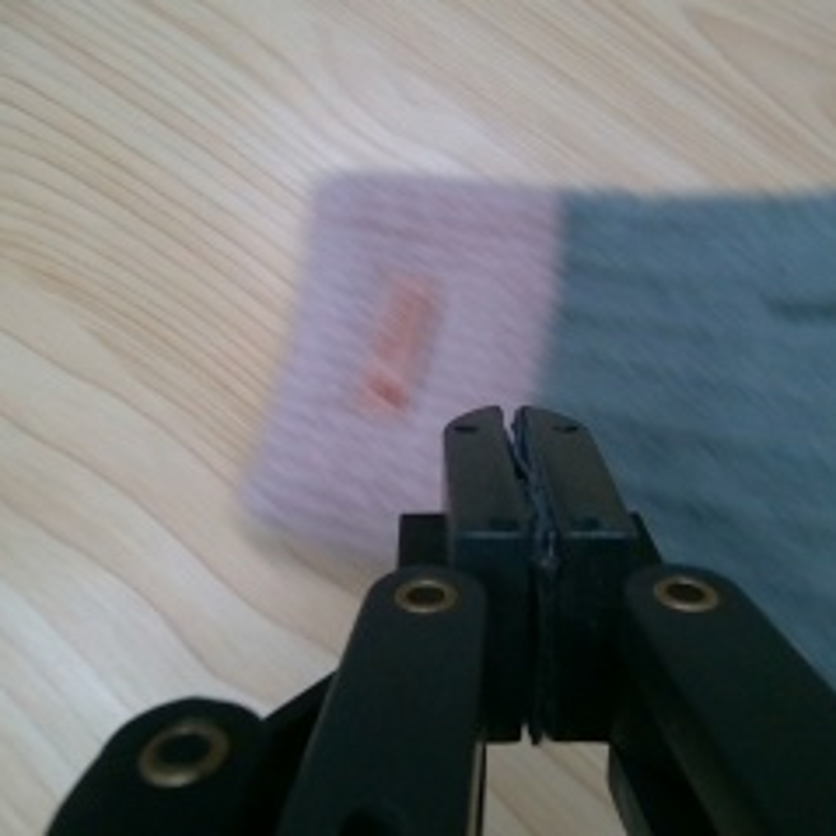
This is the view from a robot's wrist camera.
how wide would u say the pink cloth is
(in centimetres) Just the number. 5.4
Along whichever side is longest, how long is the pink cloth? (in centimetres) Just the number. 8.8
